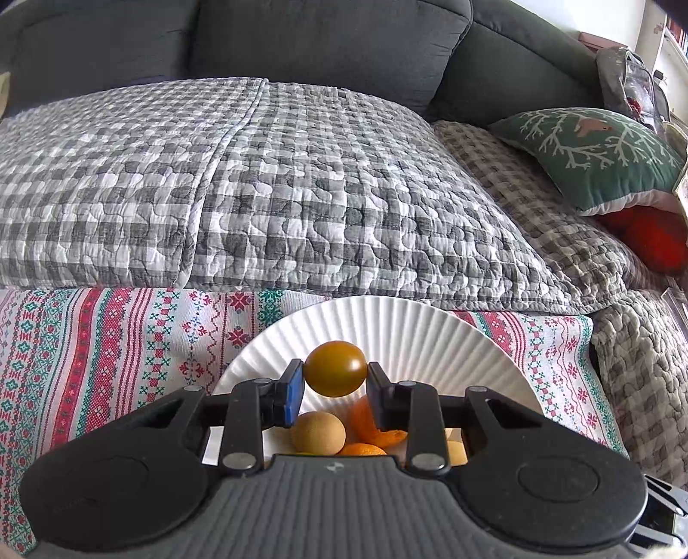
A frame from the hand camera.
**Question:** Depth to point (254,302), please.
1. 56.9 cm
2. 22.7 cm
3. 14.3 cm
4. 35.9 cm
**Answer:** 2

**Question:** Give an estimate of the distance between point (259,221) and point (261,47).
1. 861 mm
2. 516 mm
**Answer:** 2

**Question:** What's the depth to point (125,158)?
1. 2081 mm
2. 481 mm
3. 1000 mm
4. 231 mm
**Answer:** 4

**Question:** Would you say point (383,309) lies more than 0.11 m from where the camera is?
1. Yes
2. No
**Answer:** 1

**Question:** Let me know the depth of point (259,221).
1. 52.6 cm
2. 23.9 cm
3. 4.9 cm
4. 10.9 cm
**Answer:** 2

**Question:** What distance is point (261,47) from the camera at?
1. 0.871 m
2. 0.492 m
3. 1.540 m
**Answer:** 2

